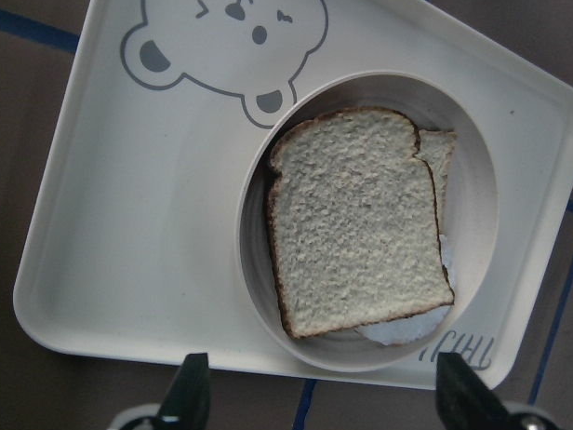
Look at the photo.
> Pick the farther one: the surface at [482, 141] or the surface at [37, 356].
The surface at [482, 141]
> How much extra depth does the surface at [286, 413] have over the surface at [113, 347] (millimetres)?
60 mm
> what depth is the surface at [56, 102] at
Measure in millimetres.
226 mm
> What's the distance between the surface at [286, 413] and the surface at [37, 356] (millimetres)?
168 mm
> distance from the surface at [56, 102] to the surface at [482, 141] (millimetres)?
262 mm
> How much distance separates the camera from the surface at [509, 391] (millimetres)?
397 mm
